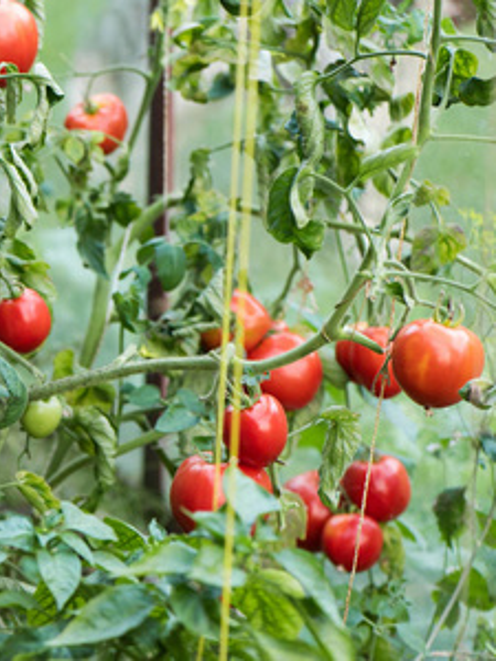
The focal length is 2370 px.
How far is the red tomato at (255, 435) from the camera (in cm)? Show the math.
Edge pixels: (262, 394), (262, 468)
Actual size ~ 5.7 cm
Size in the image = 468 - 394 = 74 px
Depth = focal length * actual size / size in the image = 2370 * 5.7 / 74 = 182.6 cm
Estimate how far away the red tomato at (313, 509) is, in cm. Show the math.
Edge pixels: (302, 473), (319, 550)
Actual size ~ 6.7 cm
Size in the image = sqrt((319 - 302)**2 + (550 - 473)**2) = 79 px
Depth = focal length * actual size / size in the image = 2370 * 6.7 / 79 = 201.0 cm
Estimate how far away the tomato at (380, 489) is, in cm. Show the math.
Edge pixels: (342, 488), (411, 488)
Actual size ~ 5.8 cm
Size in the image = 411 - 342 = 69 px
Depth = focal length * actual size / size in the image = 2370 * 5.8 / 69 = 199.2 cm
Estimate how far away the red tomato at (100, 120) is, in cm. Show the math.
Edge pixels: (73, 106), (124, 139)
Actual size ~ 5.3 cm
Size in the image = sqrt((124 - 73)**2 + (139 - 106)**2) = 61 px
Depth = focal length * actual size / size in the image = 2370 * 5.3 / 61 = 205.9 cm
